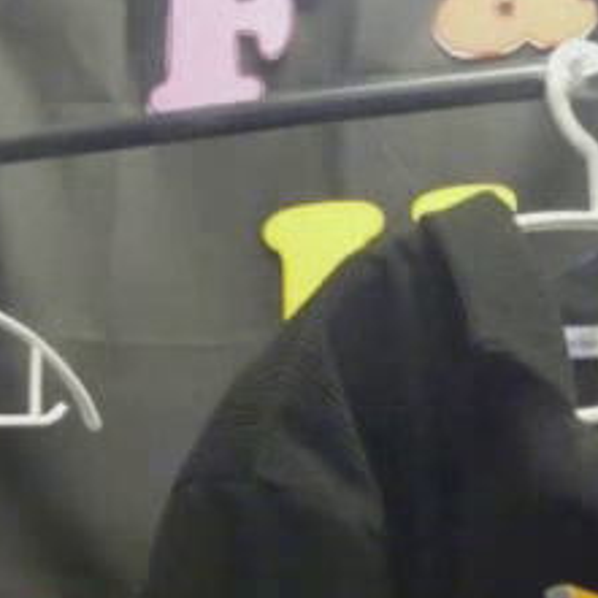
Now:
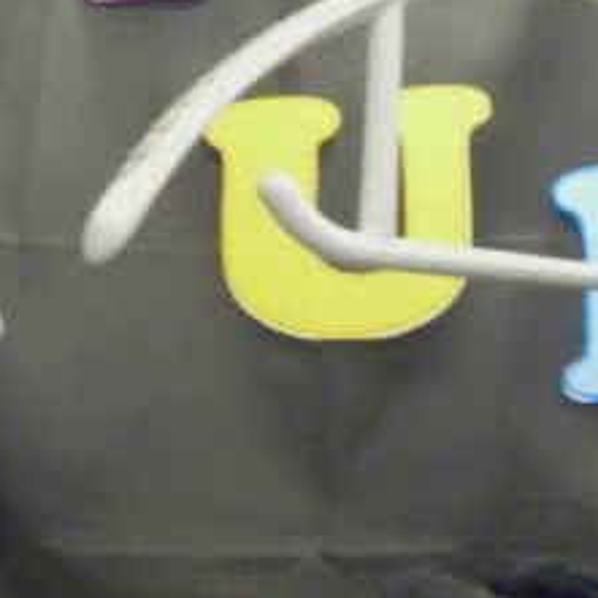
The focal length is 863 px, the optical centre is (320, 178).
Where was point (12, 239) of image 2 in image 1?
[97, 338]
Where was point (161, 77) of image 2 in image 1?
[227, 188]
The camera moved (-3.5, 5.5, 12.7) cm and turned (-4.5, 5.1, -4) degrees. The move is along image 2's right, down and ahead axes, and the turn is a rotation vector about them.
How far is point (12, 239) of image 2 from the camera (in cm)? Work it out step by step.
Match in image 1: (97, 338)
Lens distortion: too large to triangulate
Depth by eye ≈ 102.3 cm
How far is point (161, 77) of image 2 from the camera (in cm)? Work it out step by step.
Match in image 1: (227, 188)
Lens distortion: too large to triangulate
Depth by eye ≈ 110.0 cm
